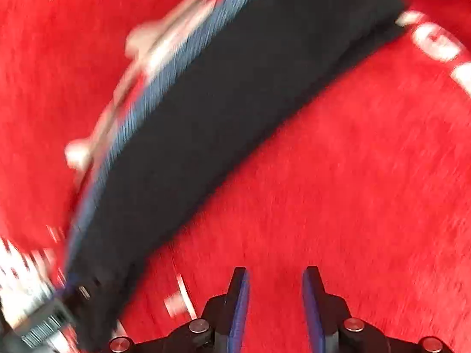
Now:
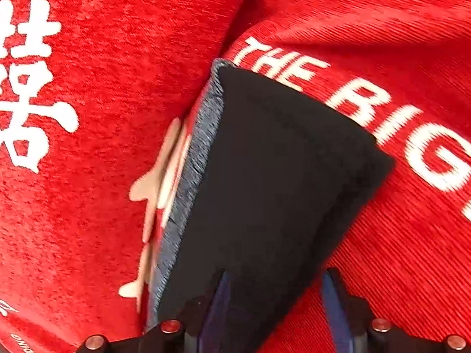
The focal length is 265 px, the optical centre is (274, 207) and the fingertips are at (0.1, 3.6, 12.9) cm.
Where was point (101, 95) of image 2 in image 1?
out of view
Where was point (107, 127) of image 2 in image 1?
out of view
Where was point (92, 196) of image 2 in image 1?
[91, 32]
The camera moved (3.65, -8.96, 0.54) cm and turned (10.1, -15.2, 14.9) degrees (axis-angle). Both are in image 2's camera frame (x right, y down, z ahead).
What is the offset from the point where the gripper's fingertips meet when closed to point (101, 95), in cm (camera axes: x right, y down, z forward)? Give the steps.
In image 1: out of view, so can't triangulate
Depth ~ 19.0 cm
Right of the camera ~ -16.0 cm
Down from the camera ~ -10.4 cm
From the fingertips = (right, down, depth) - fingertips = (-16.0, -10.4, 19.0) - (0.1, 3.6, 12.9) = (-16.1, -14.0, 6.1) cm
Between the fingers? no
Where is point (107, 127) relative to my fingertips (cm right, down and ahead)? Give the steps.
In image 1: out of view, so can't triangulate
Depth ~ 21.4 cm
Right of the camera ~ -16.3 cm
Down from the camera ~ -7.9 cm
From the fingertips = (right, down, depth) - fingertips = (-16.3, -7.9, 21.4) - (0.1, 3.6, 12.9) = (-16.4, -11.5, 8.5) cm
Between the fingers? no
